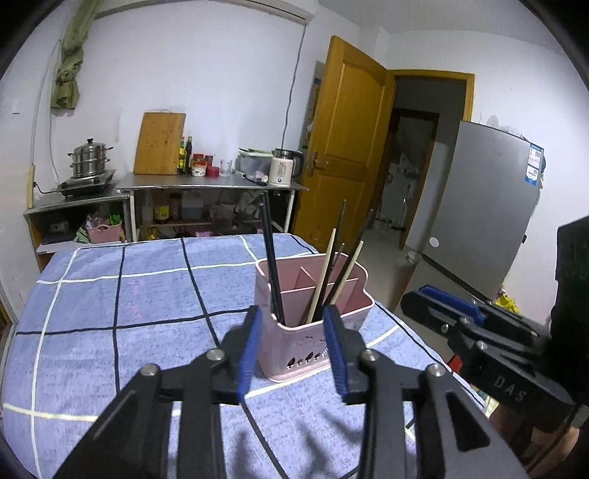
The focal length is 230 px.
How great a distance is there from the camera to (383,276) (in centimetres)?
214.6

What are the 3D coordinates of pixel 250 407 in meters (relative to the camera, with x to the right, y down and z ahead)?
(-0.051, 0.190, 0.229)

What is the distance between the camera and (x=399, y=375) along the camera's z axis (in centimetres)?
6.3

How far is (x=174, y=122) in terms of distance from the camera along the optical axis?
46.42 inches

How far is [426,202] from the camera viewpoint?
8.365 feet

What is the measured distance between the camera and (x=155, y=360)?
9.89 inches

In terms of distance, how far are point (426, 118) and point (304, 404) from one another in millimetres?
3377

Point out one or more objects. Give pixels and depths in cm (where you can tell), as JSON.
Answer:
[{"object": "blue checked tablecloth", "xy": [129, 313], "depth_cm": 30.5}, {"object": "steamer pot", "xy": [90, 158]}, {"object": "steel counter", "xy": [206, 182], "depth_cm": 120.3}, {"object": "wooden door", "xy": [342, 147], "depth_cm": 159.1}, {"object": "kettle", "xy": [282, 168], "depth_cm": 133.2}, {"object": "grey fridge", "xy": [486, 206]}]

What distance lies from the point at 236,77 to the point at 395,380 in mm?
1832

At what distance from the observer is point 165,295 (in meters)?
0.371

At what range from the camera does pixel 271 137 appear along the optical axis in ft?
5.386

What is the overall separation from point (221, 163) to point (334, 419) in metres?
1.561

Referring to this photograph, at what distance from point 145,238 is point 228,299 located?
1323 millimetres

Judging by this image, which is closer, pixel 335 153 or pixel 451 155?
pixel 335 153

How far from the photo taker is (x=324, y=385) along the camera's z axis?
0.909 ft

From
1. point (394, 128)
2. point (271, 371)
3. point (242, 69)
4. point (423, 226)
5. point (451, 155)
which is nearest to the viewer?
point (271, 371)

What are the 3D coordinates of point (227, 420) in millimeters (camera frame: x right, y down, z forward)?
(-75, 197, 207)

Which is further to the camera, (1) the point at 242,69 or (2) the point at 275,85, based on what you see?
(2) the point at 275,85
